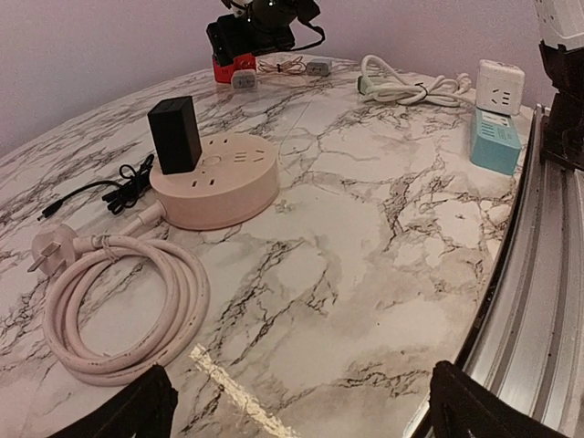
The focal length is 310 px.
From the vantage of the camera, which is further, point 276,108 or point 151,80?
point 151,80

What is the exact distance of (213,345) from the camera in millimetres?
142

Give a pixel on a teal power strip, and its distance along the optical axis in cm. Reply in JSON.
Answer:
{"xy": [495, 141], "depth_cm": 24.6}

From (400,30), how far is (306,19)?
42.8 centimetres

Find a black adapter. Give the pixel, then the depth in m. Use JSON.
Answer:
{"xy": [175, 134], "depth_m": 0.195}

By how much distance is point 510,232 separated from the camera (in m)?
0.198

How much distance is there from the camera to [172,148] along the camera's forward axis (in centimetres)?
20.1

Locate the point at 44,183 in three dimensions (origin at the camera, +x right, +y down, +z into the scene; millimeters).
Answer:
(-308, -50, 286)

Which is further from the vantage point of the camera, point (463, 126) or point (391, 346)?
point (463, 126)

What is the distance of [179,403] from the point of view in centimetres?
11.7

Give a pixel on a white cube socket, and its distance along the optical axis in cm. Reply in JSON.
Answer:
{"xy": [500, 85], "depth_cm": 28.3}

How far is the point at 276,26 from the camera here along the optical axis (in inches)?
12.49

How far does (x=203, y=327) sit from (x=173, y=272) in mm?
36

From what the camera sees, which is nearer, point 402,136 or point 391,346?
point 391,346

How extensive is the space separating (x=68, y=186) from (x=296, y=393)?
0.314 metres

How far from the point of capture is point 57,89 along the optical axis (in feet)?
1.483

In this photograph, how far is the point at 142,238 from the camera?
20.5 cm

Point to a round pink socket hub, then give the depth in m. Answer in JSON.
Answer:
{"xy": [214, 178], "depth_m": 0.205}

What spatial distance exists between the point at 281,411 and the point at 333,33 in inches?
33.10

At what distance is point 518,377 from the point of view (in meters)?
0.114

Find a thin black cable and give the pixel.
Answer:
(128,178)

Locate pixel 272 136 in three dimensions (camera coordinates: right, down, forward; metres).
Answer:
(-0.027, -0.096, 0.322)
